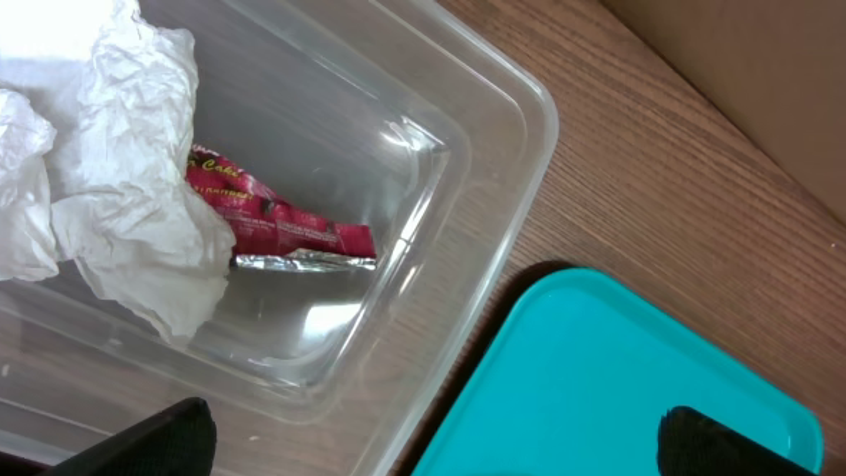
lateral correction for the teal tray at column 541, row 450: right
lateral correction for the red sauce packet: left
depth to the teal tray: 31.0 centimetres
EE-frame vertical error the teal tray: down 17.9 centimetres
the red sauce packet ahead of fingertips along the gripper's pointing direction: 12.8 centimetres
